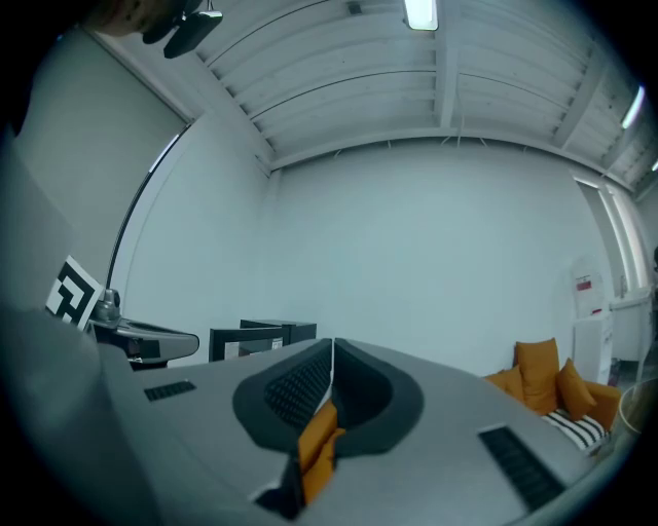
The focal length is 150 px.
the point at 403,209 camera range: 1.13 m
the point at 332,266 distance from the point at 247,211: 1.00 m
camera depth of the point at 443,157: 1.14 m
